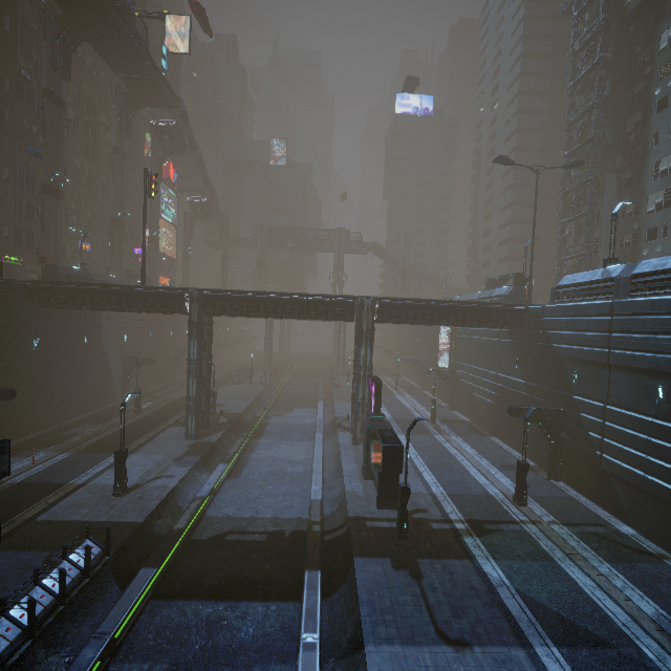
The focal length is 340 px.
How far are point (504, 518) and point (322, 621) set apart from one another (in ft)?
35.9

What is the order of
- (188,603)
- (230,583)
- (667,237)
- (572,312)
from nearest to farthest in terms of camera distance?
(188,603), (230,583), (572,312), (667,237)

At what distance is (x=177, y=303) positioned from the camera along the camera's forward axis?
85.5 ft

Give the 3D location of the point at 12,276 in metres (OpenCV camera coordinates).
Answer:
(-35.34, -6.47, 36.66)

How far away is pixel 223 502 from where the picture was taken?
20.1 metres

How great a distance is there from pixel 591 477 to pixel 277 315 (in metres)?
23.4

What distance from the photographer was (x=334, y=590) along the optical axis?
13.6 meters

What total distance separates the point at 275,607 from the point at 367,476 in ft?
32.0

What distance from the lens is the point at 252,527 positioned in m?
17.8

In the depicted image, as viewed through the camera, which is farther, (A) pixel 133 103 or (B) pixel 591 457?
(A) pixel 133 103

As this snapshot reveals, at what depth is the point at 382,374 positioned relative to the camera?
67125 mm

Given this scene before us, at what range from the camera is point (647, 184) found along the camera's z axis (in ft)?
106

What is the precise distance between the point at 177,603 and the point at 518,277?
36.7 m

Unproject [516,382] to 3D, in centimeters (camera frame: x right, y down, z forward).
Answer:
(1514, 390, 2808)

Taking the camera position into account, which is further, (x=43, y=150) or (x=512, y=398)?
(x=43, y=150)

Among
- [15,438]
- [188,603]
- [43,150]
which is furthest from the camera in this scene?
[43,150]

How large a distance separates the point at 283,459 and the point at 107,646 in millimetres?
16452

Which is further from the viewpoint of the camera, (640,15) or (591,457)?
(640,15)

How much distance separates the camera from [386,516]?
17500 mm

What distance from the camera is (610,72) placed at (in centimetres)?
3541

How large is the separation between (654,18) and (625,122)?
8.72 metres

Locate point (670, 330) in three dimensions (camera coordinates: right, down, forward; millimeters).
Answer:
(15749, -222, 15773)

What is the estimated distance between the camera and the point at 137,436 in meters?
27.3
